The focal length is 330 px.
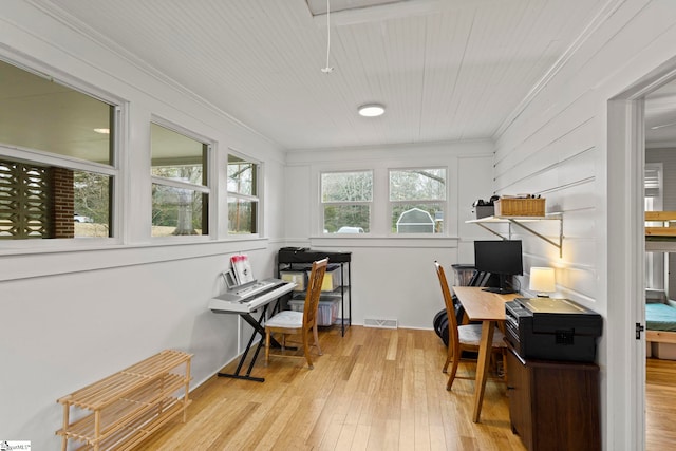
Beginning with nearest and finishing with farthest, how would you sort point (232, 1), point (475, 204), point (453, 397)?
1. point (232, 1)
2. point (453, 397)
3. point (475, 204)

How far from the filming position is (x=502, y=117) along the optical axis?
3.43m

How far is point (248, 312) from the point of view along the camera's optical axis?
2.84 meters

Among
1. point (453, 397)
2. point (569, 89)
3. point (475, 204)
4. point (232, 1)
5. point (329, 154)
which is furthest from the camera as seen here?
point (329, 154)

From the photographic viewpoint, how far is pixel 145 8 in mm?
1720

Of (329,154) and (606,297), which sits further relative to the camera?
(329,154)

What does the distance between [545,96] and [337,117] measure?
1822mm

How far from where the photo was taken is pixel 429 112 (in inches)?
129

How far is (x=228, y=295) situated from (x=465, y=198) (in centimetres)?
313

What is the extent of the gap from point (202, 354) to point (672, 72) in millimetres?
3482

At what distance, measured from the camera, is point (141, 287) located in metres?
2.30

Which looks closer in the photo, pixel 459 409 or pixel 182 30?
pixel 182 30

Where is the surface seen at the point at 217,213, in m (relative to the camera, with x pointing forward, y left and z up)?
(3.21, 1.16, 0.11)

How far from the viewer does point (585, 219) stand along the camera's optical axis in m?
1.95

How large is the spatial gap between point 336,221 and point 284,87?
95.2 inches

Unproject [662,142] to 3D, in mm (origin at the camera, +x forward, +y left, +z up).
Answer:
(3904, -3792, 974)

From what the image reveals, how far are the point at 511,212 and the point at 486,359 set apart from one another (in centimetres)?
106

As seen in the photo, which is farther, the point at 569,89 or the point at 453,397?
the point at 453,397

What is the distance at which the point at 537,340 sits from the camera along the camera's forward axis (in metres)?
1.89

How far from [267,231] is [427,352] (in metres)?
2.38

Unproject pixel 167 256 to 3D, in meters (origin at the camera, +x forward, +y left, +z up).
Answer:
(2.54, 1.30, -0.23)

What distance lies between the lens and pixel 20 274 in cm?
161

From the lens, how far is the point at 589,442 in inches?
70.6
